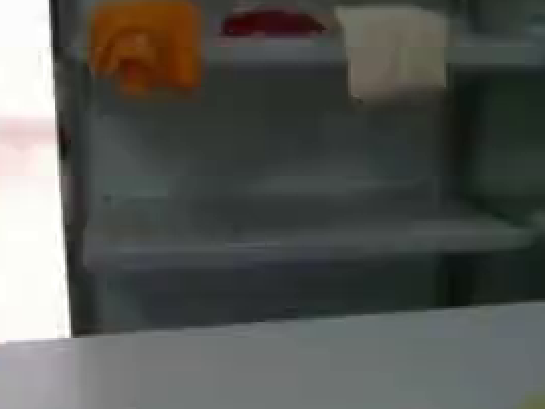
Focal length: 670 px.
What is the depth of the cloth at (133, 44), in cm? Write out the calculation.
Actual size ≈ 17.7 cm
Edges: (92, 44), (199, 44)
Apparent size = 199 - 92 = 107 px
Distance from the camera = focal length × actual size / apparent size = 670 × 17.7 / 107 = 110.8 cm
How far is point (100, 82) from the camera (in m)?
1.449
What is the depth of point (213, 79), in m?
1.494
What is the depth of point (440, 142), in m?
1.652
